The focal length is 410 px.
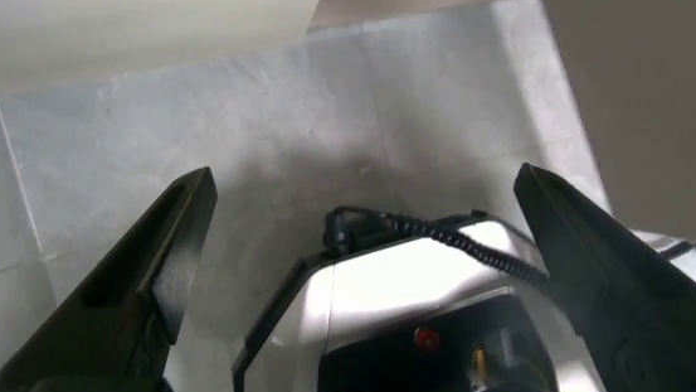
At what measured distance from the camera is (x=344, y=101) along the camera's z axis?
670 millimetres

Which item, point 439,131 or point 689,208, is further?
point 439,131

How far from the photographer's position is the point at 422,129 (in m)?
0.71

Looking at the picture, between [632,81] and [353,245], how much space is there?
42.9 cm

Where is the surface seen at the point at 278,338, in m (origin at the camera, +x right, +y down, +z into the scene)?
(-0.078, 0.160, 0.458)

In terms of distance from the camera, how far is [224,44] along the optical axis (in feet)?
1.60

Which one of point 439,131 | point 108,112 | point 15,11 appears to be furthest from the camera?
point 439,131

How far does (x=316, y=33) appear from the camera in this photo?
0.65 metres

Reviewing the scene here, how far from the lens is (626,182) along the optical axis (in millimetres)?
627

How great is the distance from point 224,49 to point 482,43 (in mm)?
449

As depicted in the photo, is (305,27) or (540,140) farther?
(540,140)

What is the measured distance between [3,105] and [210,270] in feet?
1.21

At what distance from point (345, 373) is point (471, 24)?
594 mm

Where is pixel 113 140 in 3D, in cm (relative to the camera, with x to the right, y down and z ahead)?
(-34.5, -8.2, 59.0)

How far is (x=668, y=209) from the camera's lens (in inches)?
22.82

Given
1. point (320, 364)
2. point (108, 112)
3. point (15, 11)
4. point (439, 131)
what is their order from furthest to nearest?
point (439, 131), point (108, 112), point (320, 364), point (15, 11)

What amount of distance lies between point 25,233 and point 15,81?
238mm

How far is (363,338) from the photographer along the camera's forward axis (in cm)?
47.6

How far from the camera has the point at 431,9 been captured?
1.872 ft

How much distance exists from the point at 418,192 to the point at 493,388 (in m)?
0.33

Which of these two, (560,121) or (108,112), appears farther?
(560,121)

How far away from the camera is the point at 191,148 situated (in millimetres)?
619

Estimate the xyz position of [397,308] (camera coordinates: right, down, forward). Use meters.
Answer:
(0.057, 0.131, 0.479)
